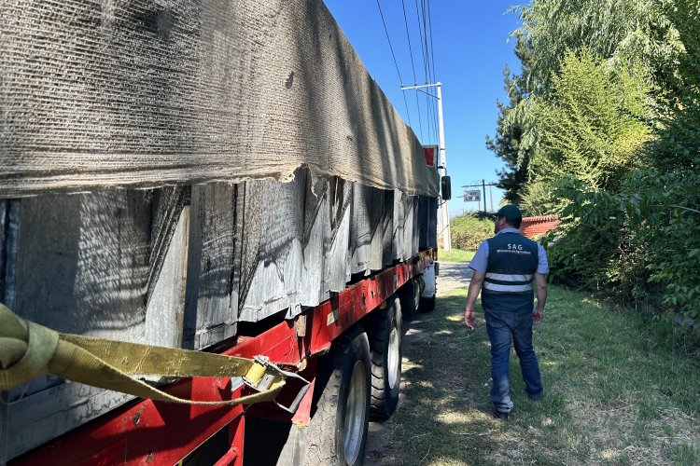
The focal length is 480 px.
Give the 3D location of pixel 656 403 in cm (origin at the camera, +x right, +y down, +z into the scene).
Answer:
(276, 153, 434)

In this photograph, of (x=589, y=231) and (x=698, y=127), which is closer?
(x=698, y=127)

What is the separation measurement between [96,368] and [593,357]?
6068mm

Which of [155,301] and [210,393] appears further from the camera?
[210,393]

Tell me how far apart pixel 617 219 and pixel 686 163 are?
3395mm

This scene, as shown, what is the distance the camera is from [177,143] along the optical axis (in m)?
1.19

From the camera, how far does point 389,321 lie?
4.29 meters

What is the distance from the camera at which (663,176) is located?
13.9 feet

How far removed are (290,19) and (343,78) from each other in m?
0.70

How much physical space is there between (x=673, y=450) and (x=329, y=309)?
2964mm

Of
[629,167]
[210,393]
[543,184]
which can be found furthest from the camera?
[543,184]

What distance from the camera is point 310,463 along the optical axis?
8.45ft

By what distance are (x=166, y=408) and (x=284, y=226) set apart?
0.80 metres

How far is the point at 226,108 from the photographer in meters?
1.40

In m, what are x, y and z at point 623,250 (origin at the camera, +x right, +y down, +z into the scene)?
(5.02, 0.32, 8.88)

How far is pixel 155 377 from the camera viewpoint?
1222 mm

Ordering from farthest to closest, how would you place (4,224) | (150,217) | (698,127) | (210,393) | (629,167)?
(629,167) > (698,127) > (210,393) > (150,217) > (4,224)

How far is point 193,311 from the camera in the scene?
1.39 metres

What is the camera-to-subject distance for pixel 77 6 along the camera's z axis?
2.95 feet

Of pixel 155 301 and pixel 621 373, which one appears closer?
pixel 155 301

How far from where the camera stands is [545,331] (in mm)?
7031

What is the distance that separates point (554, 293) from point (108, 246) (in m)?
10.3

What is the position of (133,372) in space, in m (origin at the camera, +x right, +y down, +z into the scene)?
(-0.47, 0.30, 1.04)
